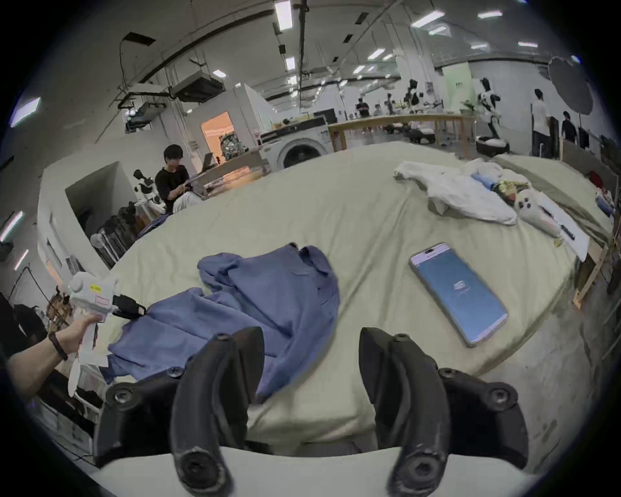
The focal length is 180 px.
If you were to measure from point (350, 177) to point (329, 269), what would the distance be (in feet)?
1.402

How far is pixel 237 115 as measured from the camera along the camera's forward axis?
476.3 centimetres

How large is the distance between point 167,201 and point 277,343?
215.5cm

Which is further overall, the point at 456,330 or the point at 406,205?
the point at 406,205

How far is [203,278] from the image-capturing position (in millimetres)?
357

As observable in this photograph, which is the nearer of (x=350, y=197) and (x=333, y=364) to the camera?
(x=333, y=364)

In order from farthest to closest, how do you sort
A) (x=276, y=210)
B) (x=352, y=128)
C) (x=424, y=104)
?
(x=424, y=104), (x=352, y=128), (x=276, y=210)

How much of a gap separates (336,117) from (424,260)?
8458mm

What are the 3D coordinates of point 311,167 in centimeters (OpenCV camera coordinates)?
(0.7, -40.5, 85.7)

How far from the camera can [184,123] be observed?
14.072 feet

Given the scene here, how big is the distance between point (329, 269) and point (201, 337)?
23.1 cm

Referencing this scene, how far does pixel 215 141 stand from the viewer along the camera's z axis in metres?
5.190

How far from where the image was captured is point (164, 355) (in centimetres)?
21.3

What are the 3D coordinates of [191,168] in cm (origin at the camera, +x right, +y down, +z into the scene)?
(-394.0, -266.1, 489.9)

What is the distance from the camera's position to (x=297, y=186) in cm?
65.2

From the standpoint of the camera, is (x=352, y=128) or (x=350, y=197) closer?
(x=350, y=197)

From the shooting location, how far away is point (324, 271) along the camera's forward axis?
0.860ft

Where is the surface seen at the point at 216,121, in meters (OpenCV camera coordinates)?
(-3.209, -4.333, 4.770)

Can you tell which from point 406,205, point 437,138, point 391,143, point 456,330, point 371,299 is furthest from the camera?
point 437,138

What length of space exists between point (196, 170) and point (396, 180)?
644.9cm

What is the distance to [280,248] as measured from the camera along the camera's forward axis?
0.339m

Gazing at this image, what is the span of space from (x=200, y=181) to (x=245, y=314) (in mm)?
1914

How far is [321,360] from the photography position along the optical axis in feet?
0.587
